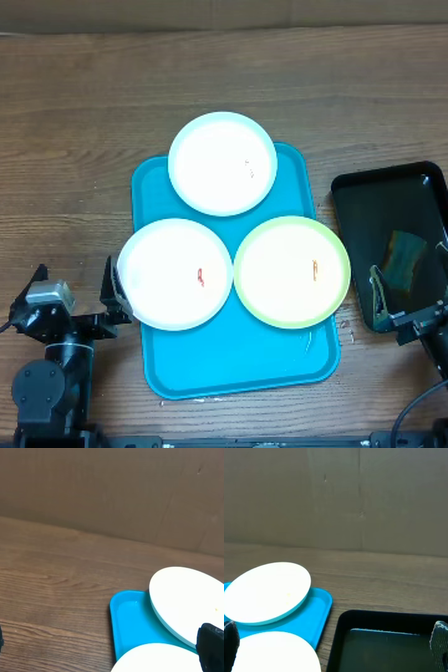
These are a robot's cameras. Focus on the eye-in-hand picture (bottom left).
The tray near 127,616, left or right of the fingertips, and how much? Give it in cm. Right by 4.6 centimetres
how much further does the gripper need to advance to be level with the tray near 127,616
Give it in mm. 191 millimetres
